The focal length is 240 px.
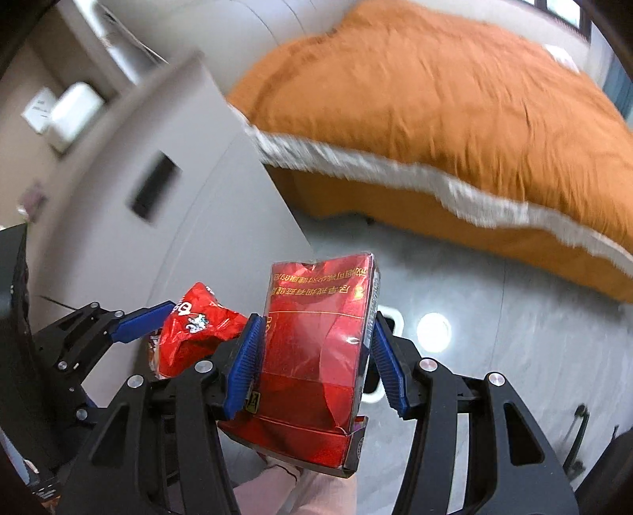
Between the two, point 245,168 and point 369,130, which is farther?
point 369,130

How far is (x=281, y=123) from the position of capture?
51.1 centimetres

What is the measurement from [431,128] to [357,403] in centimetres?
50.8

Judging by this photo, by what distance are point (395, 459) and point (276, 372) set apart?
2.734ft

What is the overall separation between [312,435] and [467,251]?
0.92 metres

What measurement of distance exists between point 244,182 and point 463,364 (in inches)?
32.33

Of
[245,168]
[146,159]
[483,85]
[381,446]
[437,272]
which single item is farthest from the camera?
[437,272]

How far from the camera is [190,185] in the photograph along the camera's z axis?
0.902 ft

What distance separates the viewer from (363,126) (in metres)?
0.45

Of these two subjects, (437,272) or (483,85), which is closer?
(483,85)

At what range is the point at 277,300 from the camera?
0.11 metres

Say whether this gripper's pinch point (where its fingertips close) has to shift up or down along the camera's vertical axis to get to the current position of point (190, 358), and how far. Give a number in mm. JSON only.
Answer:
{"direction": "down", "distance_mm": 23}

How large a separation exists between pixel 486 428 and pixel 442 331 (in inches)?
30.96

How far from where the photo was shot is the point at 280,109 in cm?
50.7

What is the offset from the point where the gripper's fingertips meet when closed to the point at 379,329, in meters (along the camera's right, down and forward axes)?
(0.026, -0.007, -0.031)

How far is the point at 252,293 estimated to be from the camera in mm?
496

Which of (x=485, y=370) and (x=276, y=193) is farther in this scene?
(x=485, y=370)

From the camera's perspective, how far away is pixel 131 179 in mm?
190

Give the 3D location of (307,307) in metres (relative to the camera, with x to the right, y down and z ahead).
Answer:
(-0.004, 0.019, 0.100)

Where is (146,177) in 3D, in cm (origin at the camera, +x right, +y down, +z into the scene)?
(-18.7, -9.2, 20.9)

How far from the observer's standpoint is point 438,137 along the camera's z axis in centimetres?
39.9

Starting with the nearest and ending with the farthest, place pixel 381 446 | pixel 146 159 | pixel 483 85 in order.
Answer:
1. pixel 146 159
2. pixel 483 85
3. pixel 381 446

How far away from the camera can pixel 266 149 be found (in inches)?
21.96

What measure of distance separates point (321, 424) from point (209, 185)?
1.067 ft

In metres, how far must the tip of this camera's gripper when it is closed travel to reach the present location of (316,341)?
0.04

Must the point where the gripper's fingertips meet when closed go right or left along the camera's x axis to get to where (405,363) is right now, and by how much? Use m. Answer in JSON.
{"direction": "right", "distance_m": 0.031}

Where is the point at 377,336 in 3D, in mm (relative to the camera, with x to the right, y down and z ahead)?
(26, 33, 98)
